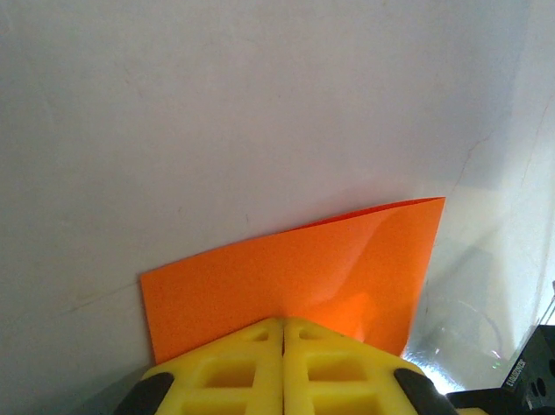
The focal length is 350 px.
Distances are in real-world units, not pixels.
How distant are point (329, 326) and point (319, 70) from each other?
0.074 meters

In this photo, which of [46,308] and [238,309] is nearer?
[46,308]

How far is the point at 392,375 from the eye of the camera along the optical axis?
0.062 m

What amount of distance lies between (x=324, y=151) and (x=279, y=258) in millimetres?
31

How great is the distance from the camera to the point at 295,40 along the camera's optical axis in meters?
0.076

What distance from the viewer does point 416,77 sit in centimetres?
11.2

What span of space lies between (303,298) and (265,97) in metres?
0.053

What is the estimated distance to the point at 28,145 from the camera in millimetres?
49

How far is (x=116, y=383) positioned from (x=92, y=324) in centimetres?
1.5

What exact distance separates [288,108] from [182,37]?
0.092ft

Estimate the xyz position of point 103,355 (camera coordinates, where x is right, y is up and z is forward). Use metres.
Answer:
(-0.032, -0.027, 0.063)

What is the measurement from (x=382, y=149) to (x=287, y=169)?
0.133ft

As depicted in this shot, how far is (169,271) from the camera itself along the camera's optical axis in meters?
0.068

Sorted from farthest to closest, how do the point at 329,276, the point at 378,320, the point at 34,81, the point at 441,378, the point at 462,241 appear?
the point at 441,378, the point at 462,241, the point at 378,320, the point at 329,276, the point at 34,81

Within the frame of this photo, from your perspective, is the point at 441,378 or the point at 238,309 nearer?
the point at 238,309

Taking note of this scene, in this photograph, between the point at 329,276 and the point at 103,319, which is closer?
the point at 103,319

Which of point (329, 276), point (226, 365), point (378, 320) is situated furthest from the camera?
point (378, 320)

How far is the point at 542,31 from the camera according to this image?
18.5cm

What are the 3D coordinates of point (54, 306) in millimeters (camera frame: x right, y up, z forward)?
(-36, -16, 56)

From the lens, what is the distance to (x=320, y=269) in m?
0.096

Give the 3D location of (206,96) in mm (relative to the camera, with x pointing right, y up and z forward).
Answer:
(-13, 21, 65)

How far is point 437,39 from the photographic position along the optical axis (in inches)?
4.56

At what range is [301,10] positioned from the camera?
7.5 centimetres
